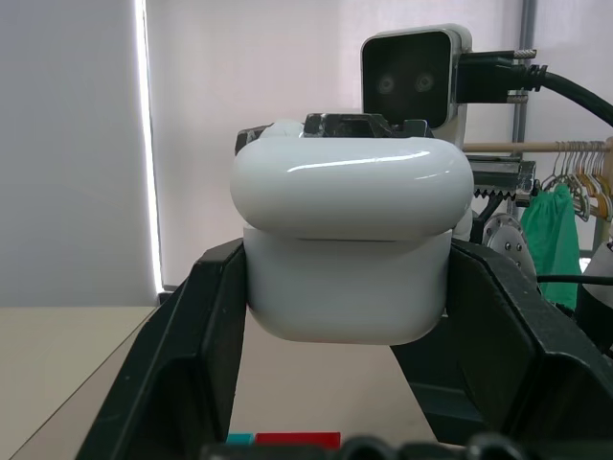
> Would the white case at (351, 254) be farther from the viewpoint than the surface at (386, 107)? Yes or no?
no
